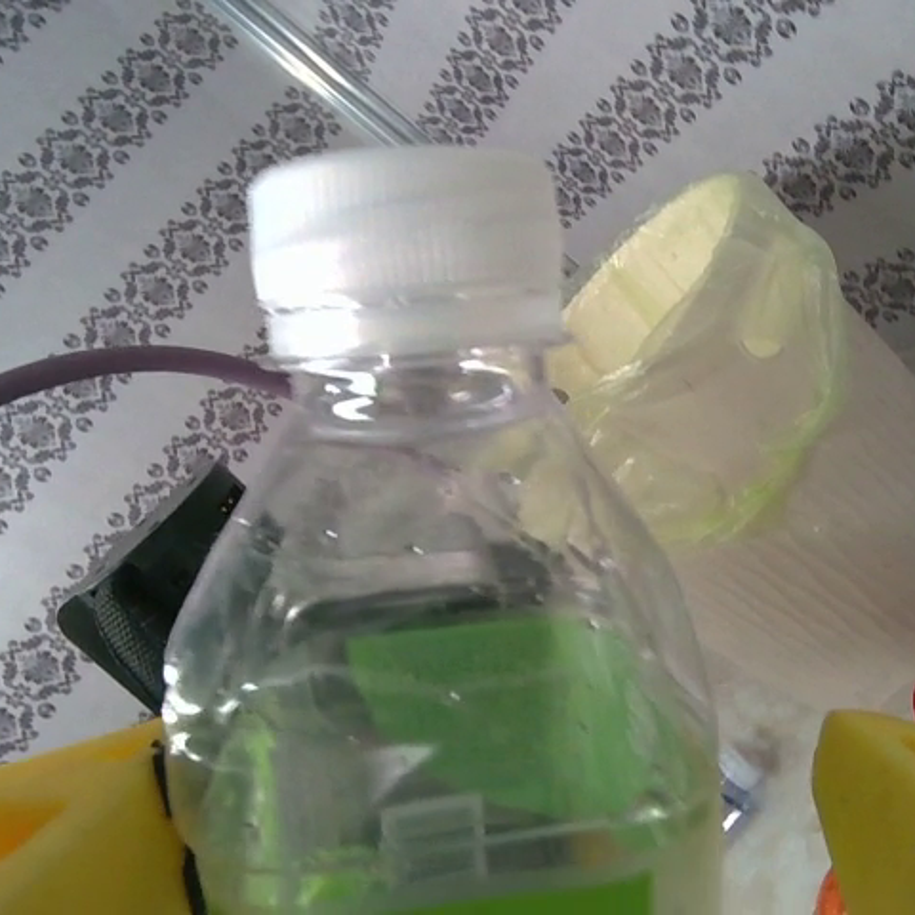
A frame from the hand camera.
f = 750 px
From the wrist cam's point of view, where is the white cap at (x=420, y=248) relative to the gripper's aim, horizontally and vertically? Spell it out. left zero inches; up two inches
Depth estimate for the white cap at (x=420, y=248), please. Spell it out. three inches
